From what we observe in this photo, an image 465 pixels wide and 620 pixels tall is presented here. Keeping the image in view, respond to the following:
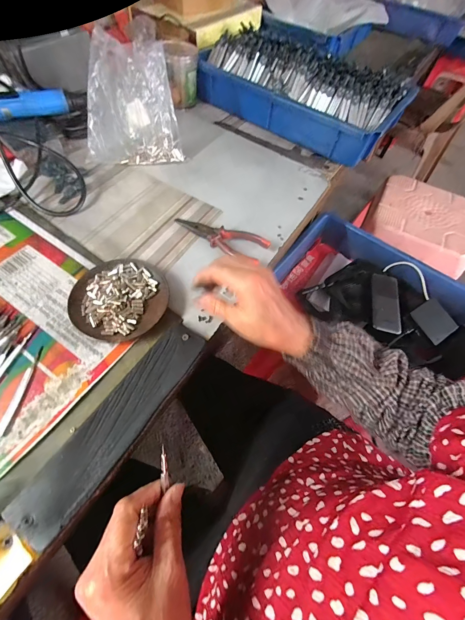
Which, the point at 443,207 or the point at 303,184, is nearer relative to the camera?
the point at 303,184

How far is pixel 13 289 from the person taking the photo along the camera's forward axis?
349 mm

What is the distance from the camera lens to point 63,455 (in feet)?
0.85

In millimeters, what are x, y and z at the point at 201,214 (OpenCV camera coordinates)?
(-50, -155, 453)

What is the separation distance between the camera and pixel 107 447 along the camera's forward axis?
0.27 metres

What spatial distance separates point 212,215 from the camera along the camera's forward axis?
45.6cm

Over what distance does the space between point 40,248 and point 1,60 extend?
0.40 metres

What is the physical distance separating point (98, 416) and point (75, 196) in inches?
13.66

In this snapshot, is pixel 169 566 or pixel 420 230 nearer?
pixel 169 566

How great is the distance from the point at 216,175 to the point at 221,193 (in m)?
0.05

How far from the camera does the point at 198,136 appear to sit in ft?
1.84

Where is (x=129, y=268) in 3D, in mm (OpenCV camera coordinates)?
(-135, -54, 365)

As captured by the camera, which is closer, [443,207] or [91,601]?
[91,601]

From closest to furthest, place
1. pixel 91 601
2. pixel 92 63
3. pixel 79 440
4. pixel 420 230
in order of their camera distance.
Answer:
1. pixel 91 601
2. pixel 79 440
3. pixel 92 63
4. pixel 420 230

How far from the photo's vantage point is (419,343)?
1.726 ft

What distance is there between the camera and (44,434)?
270 mm

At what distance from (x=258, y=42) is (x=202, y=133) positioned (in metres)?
0.22

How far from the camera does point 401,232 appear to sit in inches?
29.82

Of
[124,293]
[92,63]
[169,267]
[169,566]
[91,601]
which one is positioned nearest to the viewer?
[91,601]

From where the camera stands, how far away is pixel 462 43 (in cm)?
135.3

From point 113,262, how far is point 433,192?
3.218 ft

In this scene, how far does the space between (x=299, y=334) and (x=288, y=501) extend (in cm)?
19.2

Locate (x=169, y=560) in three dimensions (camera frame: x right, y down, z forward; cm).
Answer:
(-4.6, 18.0, 20.1)
